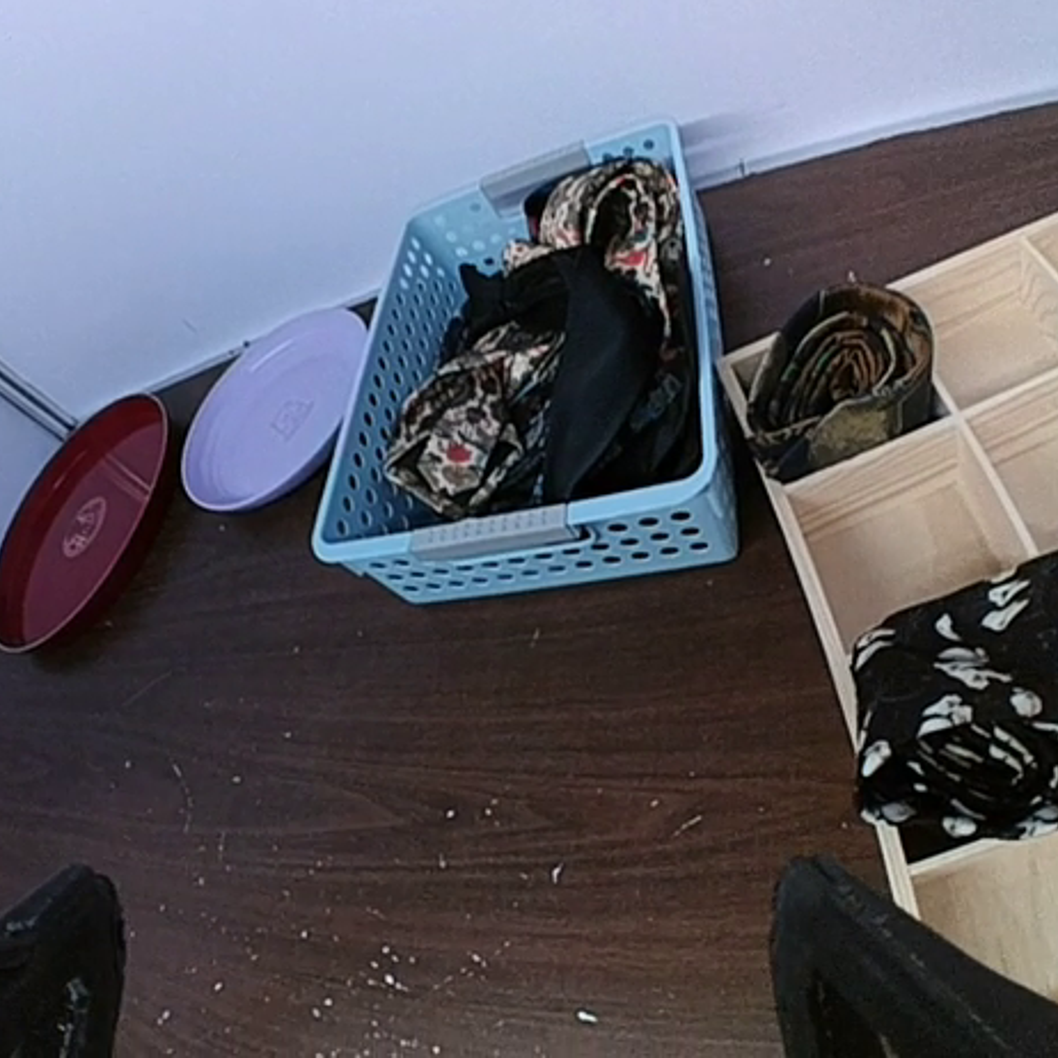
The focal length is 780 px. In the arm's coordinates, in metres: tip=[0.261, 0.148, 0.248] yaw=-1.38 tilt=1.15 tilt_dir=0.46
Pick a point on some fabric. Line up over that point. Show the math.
Fabric: pixel (990, 685)
Going straight down, the gripper lands at: (762, 960)
Error right in the picture ≈ 0.102 m
Error up in the picture ≈ 0.061 m
Picture right, in the arm's axes = (cos(yaw), sin(yaw)) = (cos(-1.38), sin(-1.38)) = (0.190, -0.982)
Picture up, in the arm's axes = (-sin(yaw), cos(yaw)) = (0.982, 0.190)
Move = error right × picture right + error up × picture up = 0.102 × (0.190, -0.982) + 0.061 × (0.982, 0.190) = (0.079, -0.089) m
New position = tip + move = (0.261, 0.148) + (0.079, -0.089) = (0.340, 0.059) m
Distance to move = √(0.079² + (-0.089)²) = 0.119 m
Lined up to begin with (within 0.02 m)? 0.119 ≥ 0.02, so no
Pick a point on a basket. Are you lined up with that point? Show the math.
Basket: pixel (585, 532)
Going straight down, the gripper lands at: (762, 960)
Error right in the picture ≈ -0.033 m
Error up in the picture ≈ 0.189 m
Picture right, in the arm's axes = (cos(yaw), sin(yaw)) = (cos(-1.38), sin(-1.38)) = (0.190, -0.982)
Picture up, in the arm's axes = (-sin(yaw), cos(yaw)) = (0.982, 0.190)
Move = error right × picture right + error up × picture up = -0.033 × (0.190, -0.982) + 0.189 × (0.982, 0.190) = (0.179, 0.068) m
New position = tip + move = (0.261, 0.148) + (0.179, 0.068) = (0.440, 0.216) m
Distance to move = √(0.179² + 0.068²) = 0.191 m
Lined up (within 0.02 m)? 0.191 ≥ 0.02, so no
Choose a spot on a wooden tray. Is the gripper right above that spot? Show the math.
Wooden tray: pixel (1036, 456)
Going straight down, the gripper lands at: (762, 960)
Error right in the picture ≈ 0.182 m
Error up in the picture ≈ 0.178 m
Picture right, in the arm's axes = (cos(yaw), sin(yaw)) = (cos(-1.38), sin(-1.38)) = (0.190, -0.982)
Picture up, in the arm's axes = (-sin(yaw), cos(yaw)) = (0.982, 0.190)
Move = error right × picture right + error up × picture up = 0.182 × (0.190, -0.982) + 0.178 × (0.982, 0.190) = (0.209, -0.145) m
New position = tip + move = (0.261, 0.148) + (0.209, -0.145) = (0.470, 0.003) m
Distance to move = √(0.209² + (-0.145)²) = 0.254 m
Lined up (within 0.02 m)? 0.254 ≥ 0.02, so no
